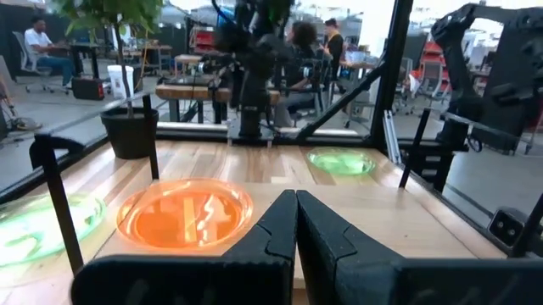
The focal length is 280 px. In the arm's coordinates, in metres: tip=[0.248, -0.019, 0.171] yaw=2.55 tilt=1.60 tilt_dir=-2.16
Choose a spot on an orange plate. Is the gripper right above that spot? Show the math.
Orange plate: at (183, 215)
Going straight down, the gripper lands: below the image
Offset right in the image ≈ -0.118 m
Offset up in the image ≈ 0.204 m
Image right, in the arm's axes = (cos(yaw), sin(yaw)) = (cos(2.55), sin(2.55)) = (-0.830, 0.558)
Image up, in the arm's axes = (-sin(yaw), cos(yaw)) = (-0.558, -0.830)
Move = offset right · image right + offset up · image up = -0.118 · (-0.830, 0.558) + 0.204 · (-0.558, -0.830) = (-0.016, -0.235) m
Target = tip + move = (0.248, -0.019) + (-0.016, -0.235) = (0.232, -0.254) m
Length of the move = √((-0.016)² + (-0.235)²) = 0.236 m
Lined up (within 0.02 m)? 0.236 ≥ 0.02, so no
